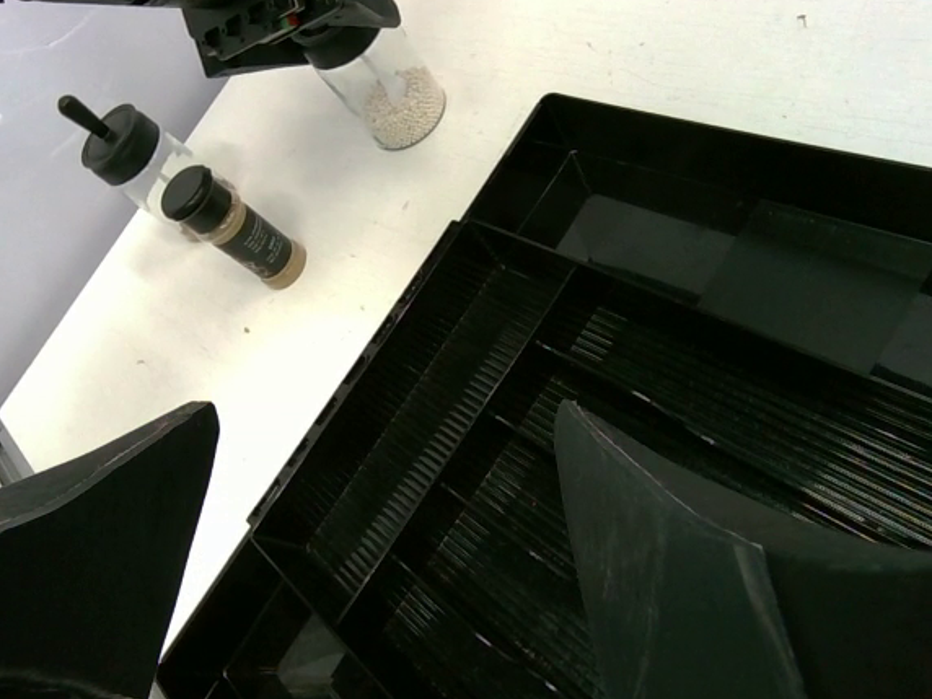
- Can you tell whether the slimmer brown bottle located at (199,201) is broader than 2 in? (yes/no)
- no
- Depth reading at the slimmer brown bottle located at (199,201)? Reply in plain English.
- Approximately 15.9 in.
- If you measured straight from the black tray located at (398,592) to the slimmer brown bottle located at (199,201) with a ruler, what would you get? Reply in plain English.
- Approximately 10.4 in.
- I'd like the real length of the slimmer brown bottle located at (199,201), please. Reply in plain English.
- 4.4 in end to end.
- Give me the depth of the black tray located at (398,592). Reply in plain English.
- Somewhere near 12.8 in.
